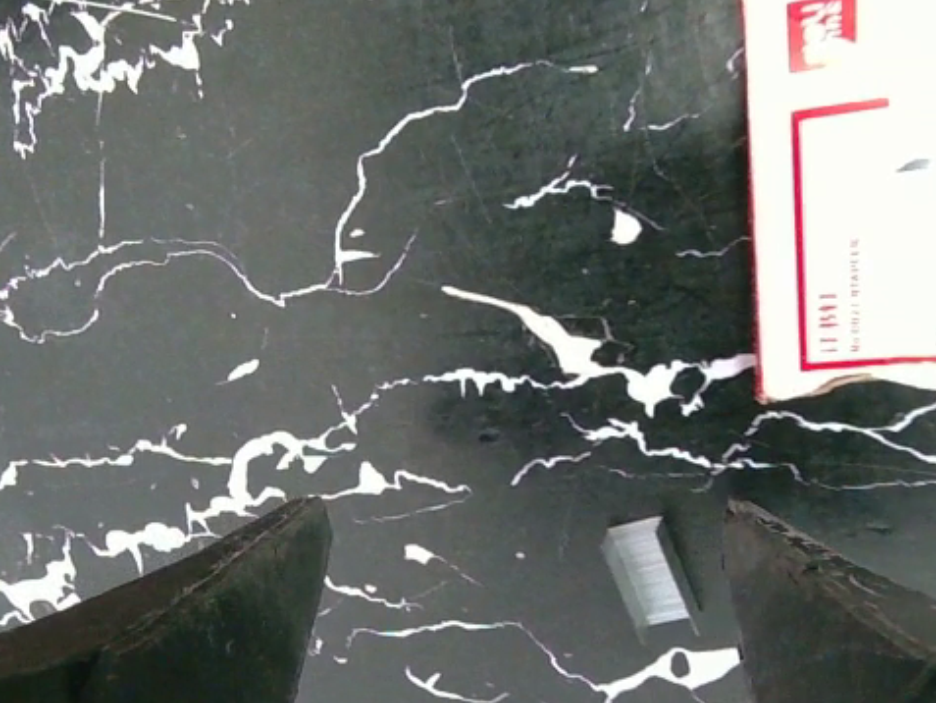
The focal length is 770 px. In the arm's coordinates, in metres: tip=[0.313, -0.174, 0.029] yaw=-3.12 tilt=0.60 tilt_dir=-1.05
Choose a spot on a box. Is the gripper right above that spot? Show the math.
Box: pixel (887, 52)
Where the gripper would land: (549, 485)
Error right in the picture ≈ 0.054 m
Error up in the picture ≈ 0.083 m
Picture right, in the arm's axes = (cos(yaw), sin(yaw)) = (cos(-3.12), sin(-3.12)) = (-1.000, -0.022)
Picture up, in the arm's axes = (-sin(yaw), cos(yaw)) = (0.022, -1.000)
Move = error right × picture right + error up × picture up = 0.054 × (-1.000, -0.022) + 0.083 × (0.022, -1.000) = (-0.052, -0.084) m
New position = tip + move = (0.313, -0.174) + (-0.052, -0.084) = (0.261, -0.258) m
Length of the move = √((-0.052)² + (-0.084)²) = 0.099 m
Lined up (within 0.02 m)? 0.099 ≥ 0.02, so no
